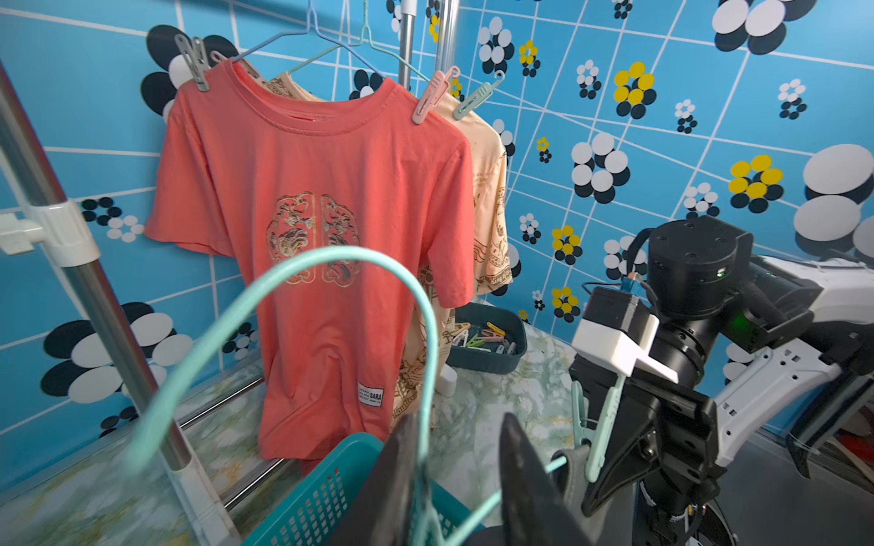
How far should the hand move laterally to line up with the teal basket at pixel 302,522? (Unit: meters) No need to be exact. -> left by 0.03 meters
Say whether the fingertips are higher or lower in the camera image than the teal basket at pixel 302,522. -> higher
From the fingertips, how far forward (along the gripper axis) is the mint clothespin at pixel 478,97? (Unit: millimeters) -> 377 millimeters
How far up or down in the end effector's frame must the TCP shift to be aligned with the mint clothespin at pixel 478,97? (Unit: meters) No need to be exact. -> up by 0.08 meters
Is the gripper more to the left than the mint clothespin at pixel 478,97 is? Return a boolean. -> true
